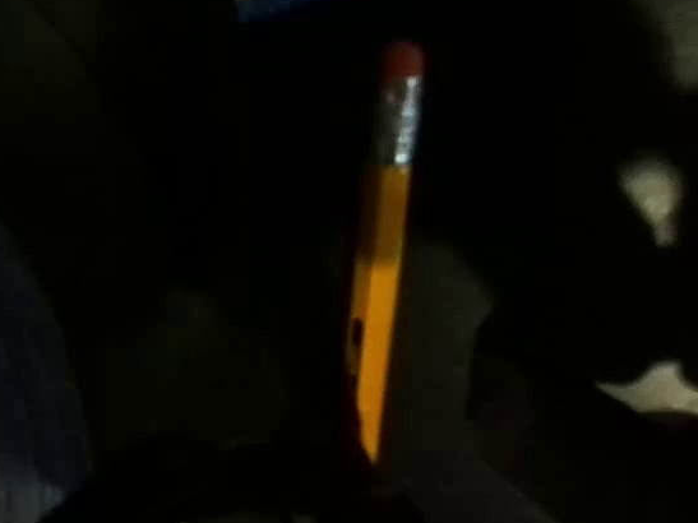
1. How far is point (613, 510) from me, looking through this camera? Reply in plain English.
The depth of point (613, 510) is 12 cm.
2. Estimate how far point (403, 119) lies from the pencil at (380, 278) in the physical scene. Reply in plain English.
The Euclidean distance from the pencil at (380, 278) to point (403, 119) measures 3 cm.
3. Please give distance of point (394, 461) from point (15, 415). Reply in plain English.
The 3D distance between point (394, 461) and point (15, 415) comes to 8 cm.
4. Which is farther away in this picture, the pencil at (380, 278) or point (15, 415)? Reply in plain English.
Comparing how far the pencil at (380, 278) and point (15, 415) are from the camera, the farther is the pencil at (380, 278).
